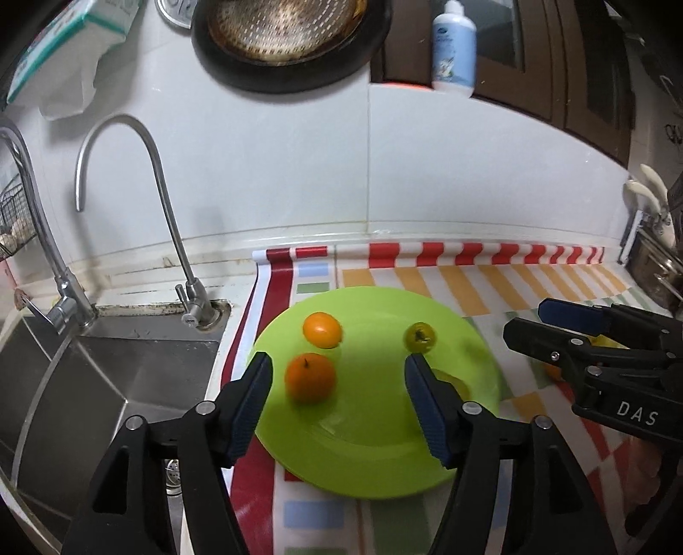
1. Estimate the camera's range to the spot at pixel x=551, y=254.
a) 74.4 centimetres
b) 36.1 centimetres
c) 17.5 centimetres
b)
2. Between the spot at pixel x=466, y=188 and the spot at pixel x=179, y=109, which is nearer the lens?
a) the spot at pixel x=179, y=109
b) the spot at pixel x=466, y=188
a)
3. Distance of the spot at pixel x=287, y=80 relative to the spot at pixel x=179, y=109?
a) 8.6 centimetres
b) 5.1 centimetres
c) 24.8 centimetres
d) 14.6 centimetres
d)
